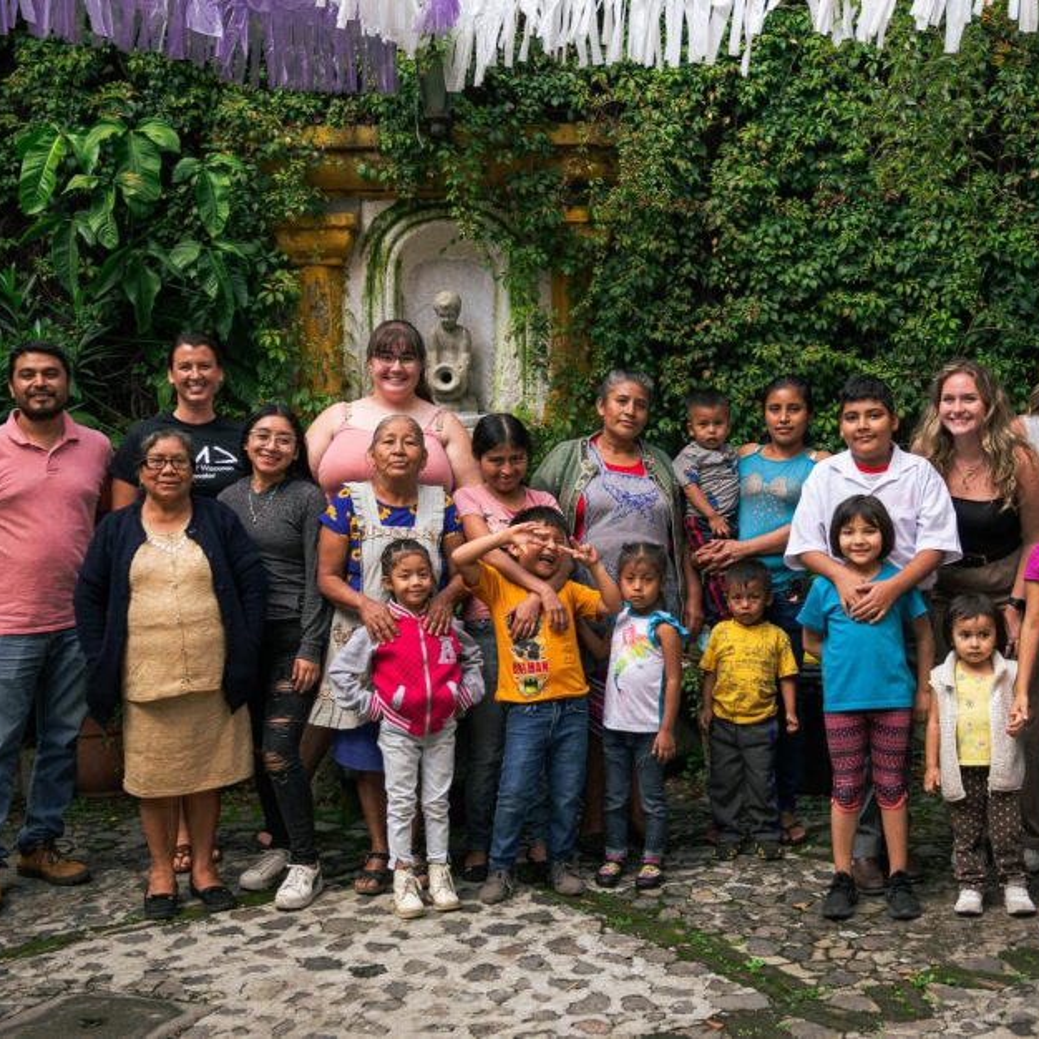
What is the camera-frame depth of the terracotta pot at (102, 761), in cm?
634.4
